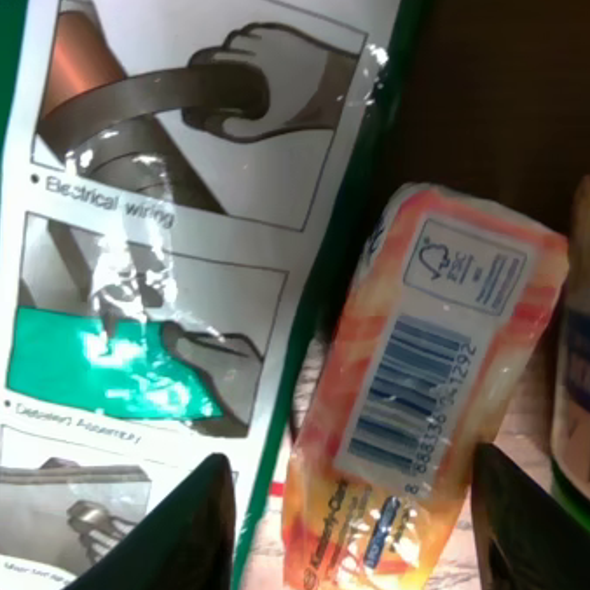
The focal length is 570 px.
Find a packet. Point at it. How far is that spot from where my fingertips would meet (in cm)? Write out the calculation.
Where the fingertips would meet: pixel (339, 500), depth ≈ 9.5 cm
Packet: pixel (459, 276), depth ≈ 9.0 cm
Ahead = object depth - fingertip depth = 9.0 - 9.5 = -0.5 cm
Right of the fingertips ≈ 1.9 cm
Down from the fingertips ≈ -3.7 cm
Straight-line distance = √(ahead² + right² + down²) = √((-0.5)² + 1.9² + (-3.7)²) = 4.2 cm
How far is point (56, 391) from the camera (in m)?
0.117
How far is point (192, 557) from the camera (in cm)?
7.3
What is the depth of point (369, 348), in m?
0.096
